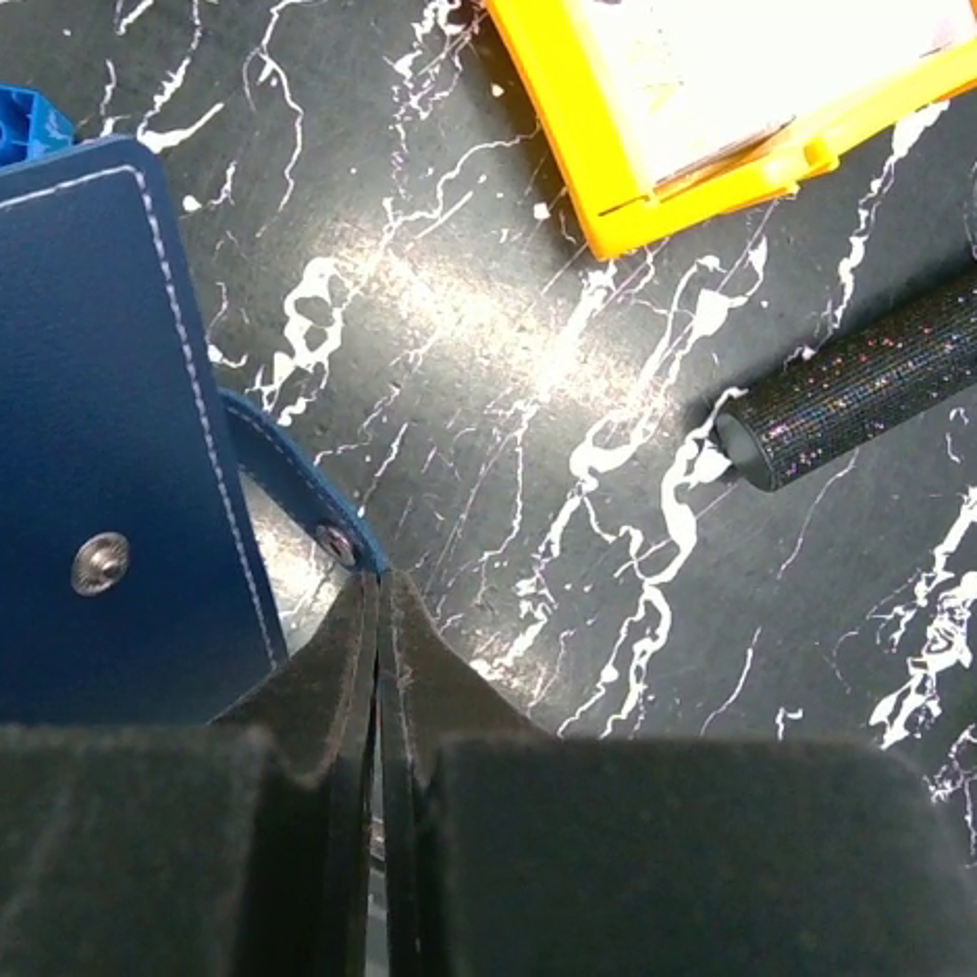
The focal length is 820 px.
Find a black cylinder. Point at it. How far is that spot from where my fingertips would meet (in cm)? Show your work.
Where the fingertips would meet: pixel (379, 595), depth ~ 14.9 cm
Black cylinder: pixel (965, 331), depth ~ 29.8 cm
Forward = object depth - fingertip depth = 29.8 - 14.9 = 14.9 cm
Right of the fingertips ~ 21.5 cm
Down from the fingertips ~ -7.7 cm
Total distance = sqrt(forward**2 + right**2 + down**2) = sqrt(14.9**2 + 21.5**2 + (-7.7)**2) = 27.3 cm
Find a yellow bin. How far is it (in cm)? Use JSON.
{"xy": [624, 213], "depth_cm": 28.2}
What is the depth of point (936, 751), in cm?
36.1
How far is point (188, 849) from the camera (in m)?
0.03
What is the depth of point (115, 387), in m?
0.10
